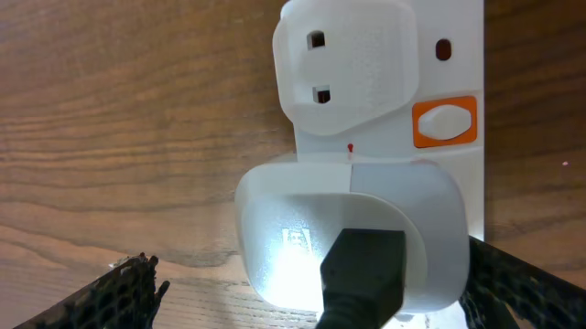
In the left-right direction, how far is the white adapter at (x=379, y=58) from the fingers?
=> Right: 2.9cm.
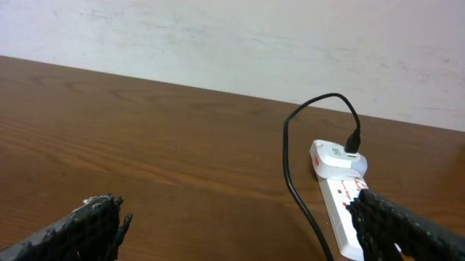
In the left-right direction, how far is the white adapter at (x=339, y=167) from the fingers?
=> Right: 15.1cm.
